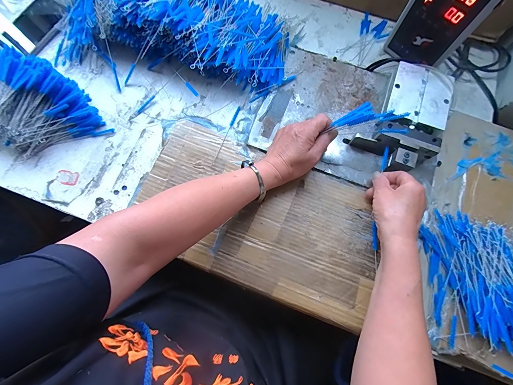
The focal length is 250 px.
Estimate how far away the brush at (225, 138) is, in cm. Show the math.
Edge pixels: (240, 106), (210, 166)
Actual span across the line of sight: about 11.9 cm
Span in the image = sqrt((240 - 210)^2 + (166 - 106)^2) = 67 px
Distance = focal length * actual span / span in the image = 250 * 11.9 / 67 = 44.4 cm
